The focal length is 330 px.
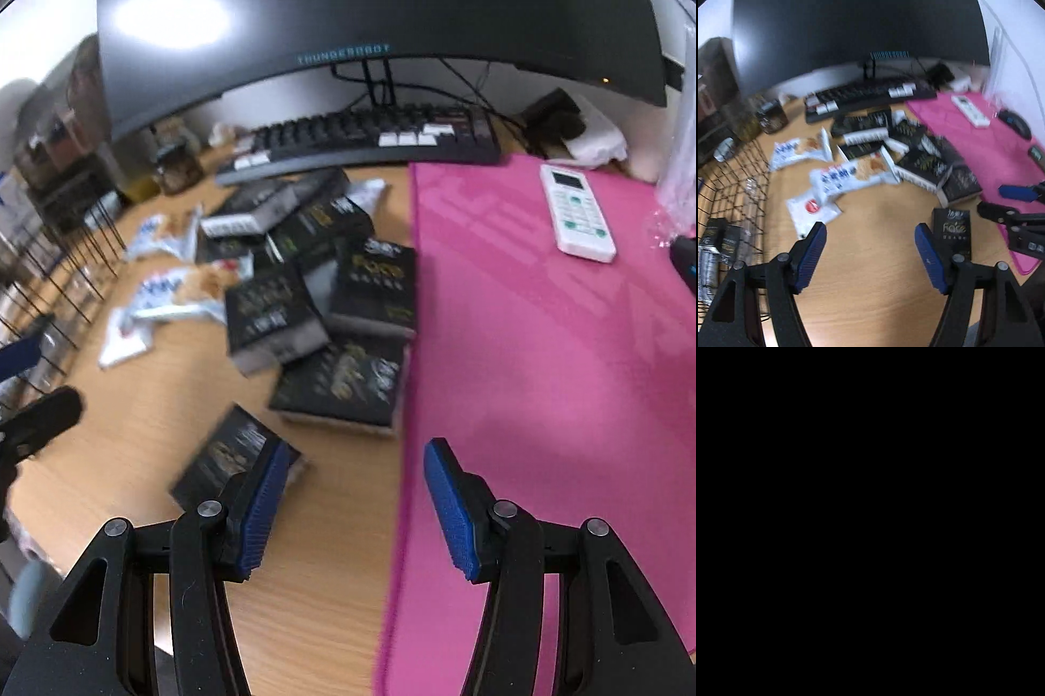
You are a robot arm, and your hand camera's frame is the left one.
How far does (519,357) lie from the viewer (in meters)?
0.162

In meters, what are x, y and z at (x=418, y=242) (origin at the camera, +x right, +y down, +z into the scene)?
(0.049, -0.074, 0.221)

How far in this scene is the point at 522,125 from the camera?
0.297 m

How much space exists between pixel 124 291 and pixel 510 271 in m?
0.342

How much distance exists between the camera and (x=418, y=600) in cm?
11.1

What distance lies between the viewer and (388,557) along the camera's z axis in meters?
0.126

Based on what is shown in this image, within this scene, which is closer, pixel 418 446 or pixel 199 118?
pixel 418 446

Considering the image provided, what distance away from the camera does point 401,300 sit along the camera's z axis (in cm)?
17.3

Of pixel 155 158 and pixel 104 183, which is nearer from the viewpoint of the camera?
pixel 155 158

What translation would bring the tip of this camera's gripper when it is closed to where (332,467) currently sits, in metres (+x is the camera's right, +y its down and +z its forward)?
(-0.011, 0.017, 0.027)

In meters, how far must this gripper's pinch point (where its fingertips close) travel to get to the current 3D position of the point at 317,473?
0.038

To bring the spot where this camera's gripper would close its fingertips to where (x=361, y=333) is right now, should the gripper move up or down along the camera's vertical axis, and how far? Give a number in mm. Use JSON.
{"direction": "up", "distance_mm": 48}

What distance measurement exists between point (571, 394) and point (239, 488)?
161 millimetres

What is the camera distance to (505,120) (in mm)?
308

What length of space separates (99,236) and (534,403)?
22.11 inches

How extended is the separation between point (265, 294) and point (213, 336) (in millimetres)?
70

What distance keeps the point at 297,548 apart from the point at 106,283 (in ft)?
1.111

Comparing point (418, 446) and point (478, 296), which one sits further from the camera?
point (478, 296)

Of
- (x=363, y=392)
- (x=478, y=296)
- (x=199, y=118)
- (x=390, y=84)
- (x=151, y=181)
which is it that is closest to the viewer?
(x=363, y=392)

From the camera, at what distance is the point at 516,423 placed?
14.4 centimetres

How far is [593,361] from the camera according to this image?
0.150 metres

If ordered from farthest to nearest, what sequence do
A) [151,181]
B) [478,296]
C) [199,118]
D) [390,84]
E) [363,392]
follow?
[199,118] > [151,181] > [390,84] > [478,296] > [363,392]

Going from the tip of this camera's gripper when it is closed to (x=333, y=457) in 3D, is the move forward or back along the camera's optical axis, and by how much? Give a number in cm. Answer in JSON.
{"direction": "forward", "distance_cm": 2.9}

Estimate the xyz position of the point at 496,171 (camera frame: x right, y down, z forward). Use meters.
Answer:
(0.138, -0.167, 0.255)

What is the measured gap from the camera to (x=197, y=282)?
20.9 centimetres

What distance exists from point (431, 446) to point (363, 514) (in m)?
0.057

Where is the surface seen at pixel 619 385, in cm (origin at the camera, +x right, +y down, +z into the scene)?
(15.2, 2.0, 13.9)
